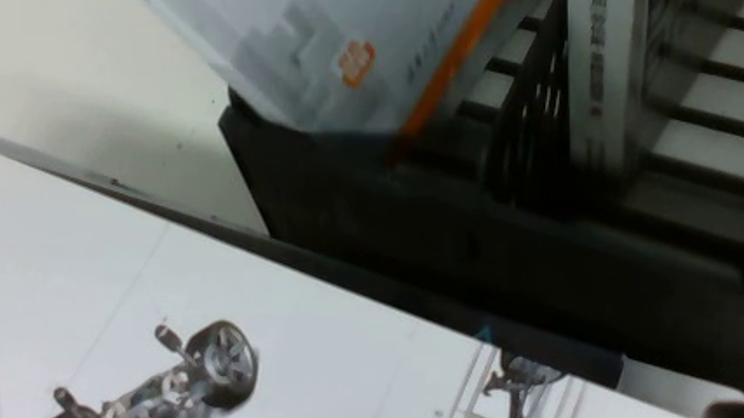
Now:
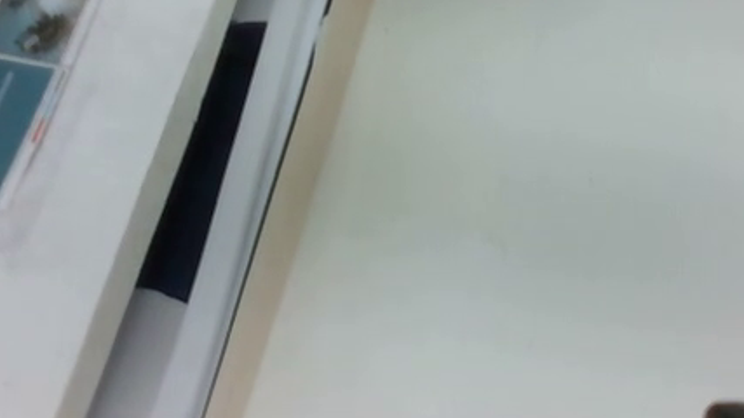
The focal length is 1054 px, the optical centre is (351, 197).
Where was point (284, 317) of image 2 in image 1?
out of view
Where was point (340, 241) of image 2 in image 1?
out of view
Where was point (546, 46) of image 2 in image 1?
out of view
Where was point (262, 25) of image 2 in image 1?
out of view
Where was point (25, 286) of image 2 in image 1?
out of view
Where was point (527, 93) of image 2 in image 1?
out of view
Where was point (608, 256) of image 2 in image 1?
out of view
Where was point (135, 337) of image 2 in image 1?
out of view
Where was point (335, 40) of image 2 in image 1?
out of view
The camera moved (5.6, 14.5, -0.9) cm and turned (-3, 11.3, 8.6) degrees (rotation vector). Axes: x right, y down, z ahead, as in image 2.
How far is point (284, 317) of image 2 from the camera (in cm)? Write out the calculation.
Match in image 1: out of view, so can't triangulate
Estimated depth ~ 30.4 cm
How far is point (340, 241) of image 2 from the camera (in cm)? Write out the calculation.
Match in image 1: out of view, so can't triangulate
Estimated depth ~ 31.3 cm
